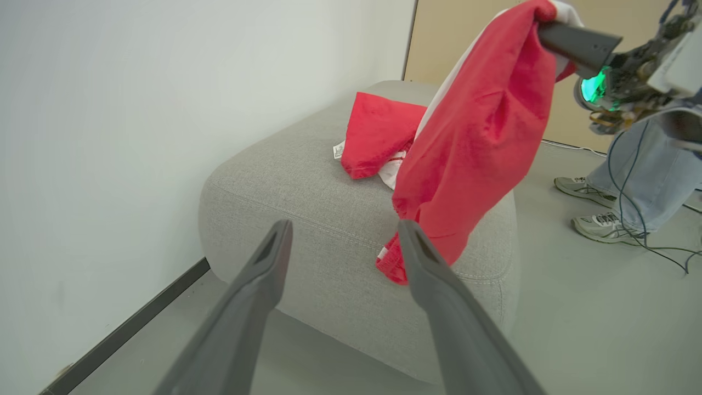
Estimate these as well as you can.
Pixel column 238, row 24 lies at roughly 52.5 cm from the camera.
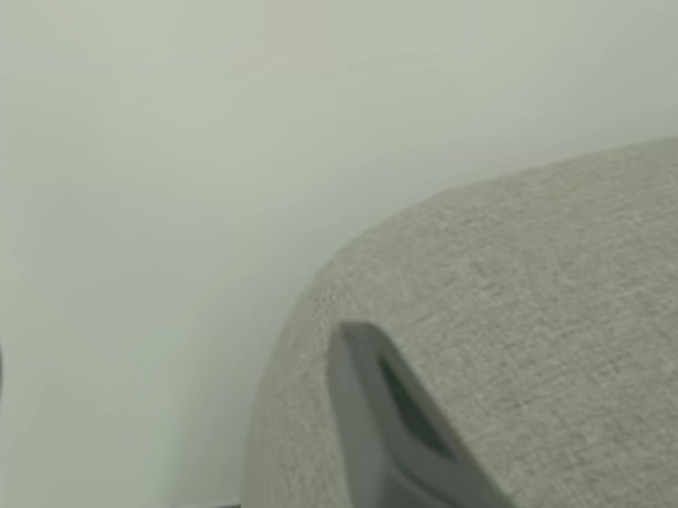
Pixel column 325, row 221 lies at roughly 43.0 cm from the camera.
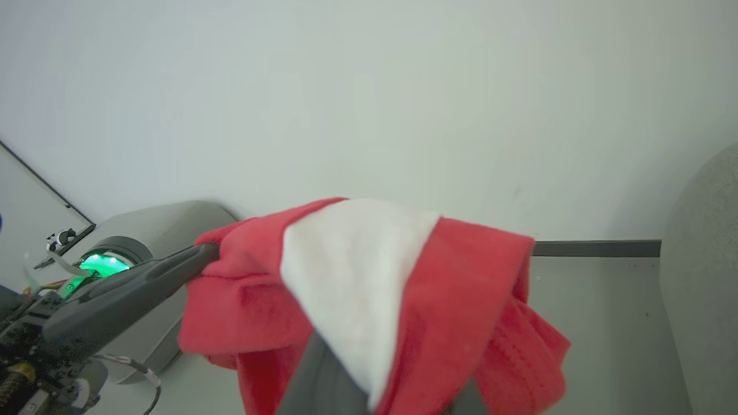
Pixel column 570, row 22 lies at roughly 29.1 cm from the camera.
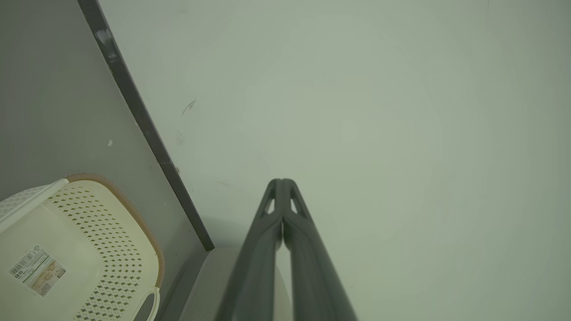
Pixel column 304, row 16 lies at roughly 43.1 cm from the camera.
